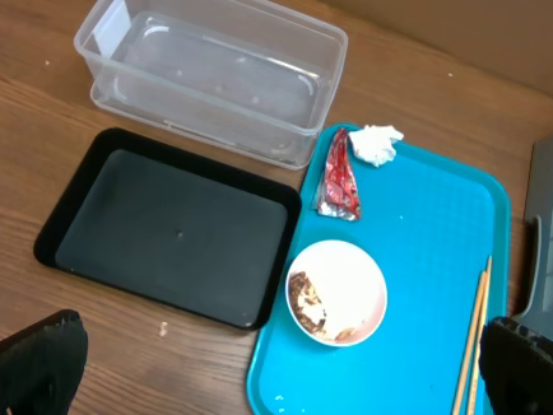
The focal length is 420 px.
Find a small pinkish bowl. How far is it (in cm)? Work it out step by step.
Position in the image: (339, 267)
Endpoints: (336, 241), (336, 345)
Span in pixels = 345 - 241 = 104 px
True span ~ 12.0 cm
Distance = focal length * true span / span in pixels = 420 * 12.0 / 104 = 48.5 cm
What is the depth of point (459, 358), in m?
0.517
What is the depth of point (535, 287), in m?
0.540
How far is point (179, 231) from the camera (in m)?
0.518
